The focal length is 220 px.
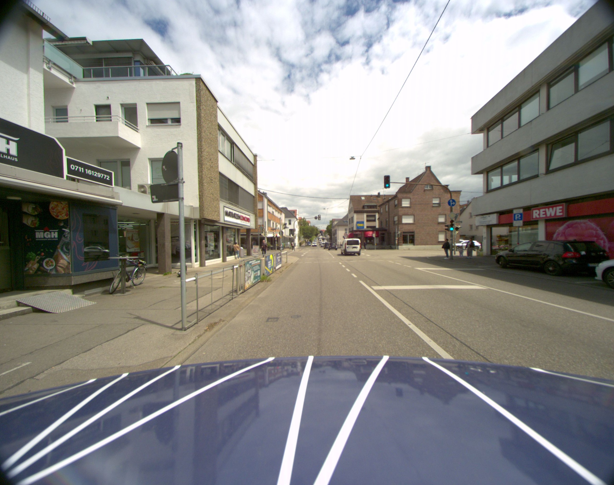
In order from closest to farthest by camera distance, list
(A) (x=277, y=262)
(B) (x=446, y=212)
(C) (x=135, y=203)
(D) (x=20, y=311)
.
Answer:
(D) (x=20, y=311), (C) (x=135, y=203), (A) (x=277, y=262), (B) (x=446, y=212)

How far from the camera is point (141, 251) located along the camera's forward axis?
42.2 ft

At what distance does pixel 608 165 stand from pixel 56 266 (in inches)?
809

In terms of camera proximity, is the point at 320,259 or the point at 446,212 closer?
the point at 320,259

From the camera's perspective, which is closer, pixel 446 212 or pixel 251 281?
pixel 251 281

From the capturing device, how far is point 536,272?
10.2 m

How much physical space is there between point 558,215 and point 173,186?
59.5 ft

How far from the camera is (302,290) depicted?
7760 millimetres

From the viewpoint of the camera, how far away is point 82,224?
6.36 m

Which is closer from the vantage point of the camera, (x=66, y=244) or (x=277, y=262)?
(x=66, y=244)

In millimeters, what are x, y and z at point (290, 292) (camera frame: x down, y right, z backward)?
(1712, -540, -7554)

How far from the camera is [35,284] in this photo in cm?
593

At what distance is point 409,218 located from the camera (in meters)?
38.7

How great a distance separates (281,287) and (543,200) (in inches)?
623

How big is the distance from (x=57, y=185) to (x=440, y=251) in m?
36.6

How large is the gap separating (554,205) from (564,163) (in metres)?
4.11

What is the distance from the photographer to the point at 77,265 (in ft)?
20.3

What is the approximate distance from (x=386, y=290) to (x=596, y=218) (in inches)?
482

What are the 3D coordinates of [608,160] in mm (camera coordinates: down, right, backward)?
(-3580, 13288, -9504)

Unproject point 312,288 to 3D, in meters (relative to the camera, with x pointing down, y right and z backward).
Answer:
(1.66, 0.23, -7.91)

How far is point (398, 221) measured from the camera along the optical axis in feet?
128

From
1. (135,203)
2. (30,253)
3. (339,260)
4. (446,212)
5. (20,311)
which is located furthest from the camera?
(446,212)

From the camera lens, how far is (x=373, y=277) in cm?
980
